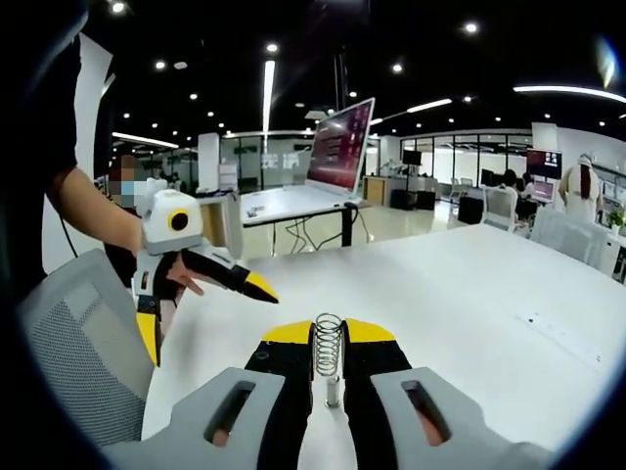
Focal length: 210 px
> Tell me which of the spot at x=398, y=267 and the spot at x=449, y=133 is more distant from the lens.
the spot at x=449, y=133
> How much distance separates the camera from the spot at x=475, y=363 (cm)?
17.4 centimeters
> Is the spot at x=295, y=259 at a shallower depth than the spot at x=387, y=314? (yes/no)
no
